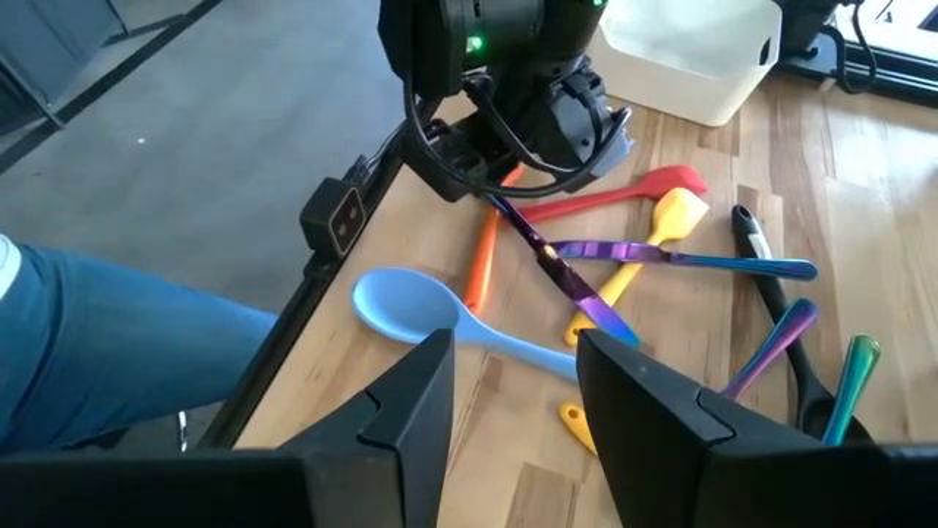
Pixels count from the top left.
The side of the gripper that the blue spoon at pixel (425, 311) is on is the left.
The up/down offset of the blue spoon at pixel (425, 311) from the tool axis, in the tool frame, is 103 mm down.
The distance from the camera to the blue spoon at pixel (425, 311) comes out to 356 mm.
